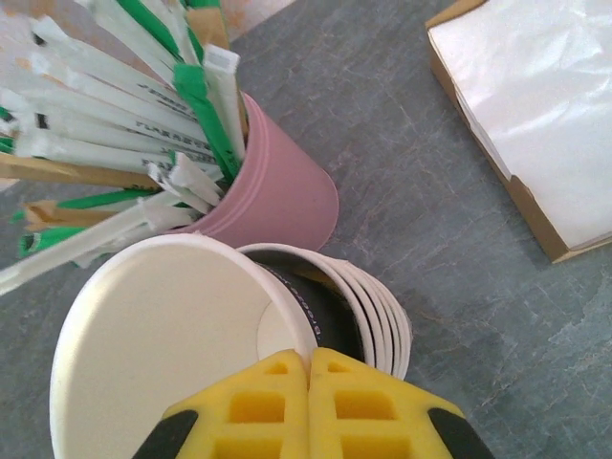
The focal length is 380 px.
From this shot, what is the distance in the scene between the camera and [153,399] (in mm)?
136

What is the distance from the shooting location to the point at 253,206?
23.4 cm

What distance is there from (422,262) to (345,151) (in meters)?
0.129

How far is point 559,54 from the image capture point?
266mm

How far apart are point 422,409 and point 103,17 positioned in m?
0.221

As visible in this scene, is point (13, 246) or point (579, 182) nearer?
point (579, 182)

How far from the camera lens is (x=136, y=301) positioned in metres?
0.128

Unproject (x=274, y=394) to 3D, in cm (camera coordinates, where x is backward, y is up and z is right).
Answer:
(-7.0, -3.2, -0.7)

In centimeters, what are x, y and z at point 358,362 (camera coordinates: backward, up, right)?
(-8.1, -3.0, 1.1)

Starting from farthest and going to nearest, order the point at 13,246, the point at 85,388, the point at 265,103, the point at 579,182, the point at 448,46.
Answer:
the point at 13,246, the point at 265,103, the point at 448,46, the point at 579,182, the point at 85,388

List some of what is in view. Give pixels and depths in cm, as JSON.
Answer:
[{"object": "lidless cream paper cup", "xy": [158, 349], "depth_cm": 13.9}]

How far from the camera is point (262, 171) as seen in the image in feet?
0.749

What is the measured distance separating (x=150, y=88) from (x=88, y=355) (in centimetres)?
16.8

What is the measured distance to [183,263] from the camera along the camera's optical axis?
12.5 cm

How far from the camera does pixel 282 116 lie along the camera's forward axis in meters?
0.404

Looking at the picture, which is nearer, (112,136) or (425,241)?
(112,136)

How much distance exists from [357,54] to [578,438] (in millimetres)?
371

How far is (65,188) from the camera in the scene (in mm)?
525
